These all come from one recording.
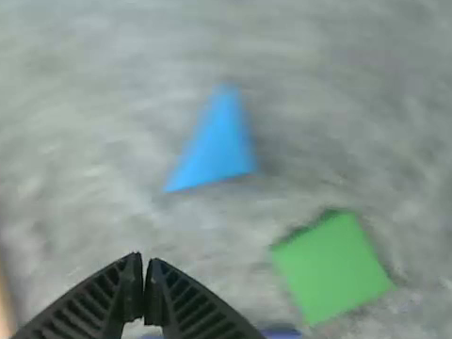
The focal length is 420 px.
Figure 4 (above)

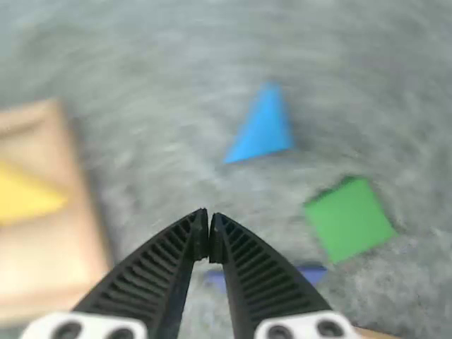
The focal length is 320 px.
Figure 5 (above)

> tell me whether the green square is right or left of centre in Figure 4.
right
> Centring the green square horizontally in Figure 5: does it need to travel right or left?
left
